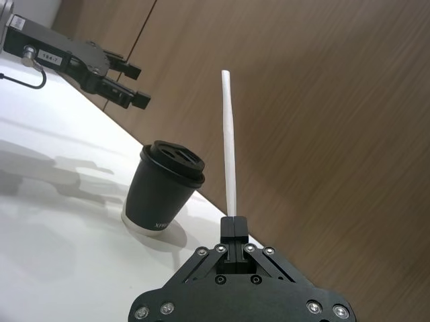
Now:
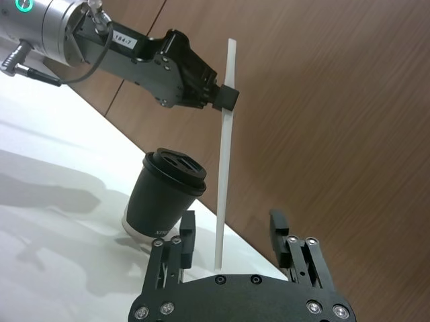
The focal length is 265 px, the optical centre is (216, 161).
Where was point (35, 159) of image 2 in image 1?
[32, 154]
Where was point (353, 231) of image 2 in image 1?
[354, 220]
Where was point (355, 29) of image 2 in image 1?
[356, 14]
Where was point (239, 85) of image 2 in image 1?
[237, 76]
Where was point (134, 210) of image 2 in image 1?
[133, 204]
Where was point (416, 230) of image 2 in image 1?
[418, 219]
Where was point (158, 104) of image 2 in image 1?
[156, 96]
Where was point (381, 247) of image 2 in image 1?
[383, 237]
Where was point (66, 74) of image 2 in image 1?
hidden
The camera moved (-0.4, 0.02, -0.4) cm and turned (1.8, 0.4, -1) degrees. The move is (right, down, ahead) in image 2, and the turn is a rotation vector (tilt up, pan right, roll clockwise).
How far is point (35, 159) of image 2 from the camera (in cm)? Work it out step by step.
In image 1: (32, 154)
Lens distortion: small
Without the rotation = (32, 154) rotated by (-1.8, -0.4, 1) degrees = (29, 159)
Parallax in x = 29 − 35 = -6 px, too small to triangulate
Estimated depth ≈ 36.3 cm
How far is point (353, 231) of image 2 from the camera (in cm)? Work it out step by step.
In image 1: (354, 220)
Lens distortion: small
Without the rotation = (354, 220) rotated by (-1.8, -0.4, 1) degrees = (352, 231)
Parallax in x = 352 − 353 = -1 px, too small to triangulate
Estimated depth ≈ 43.6 cm
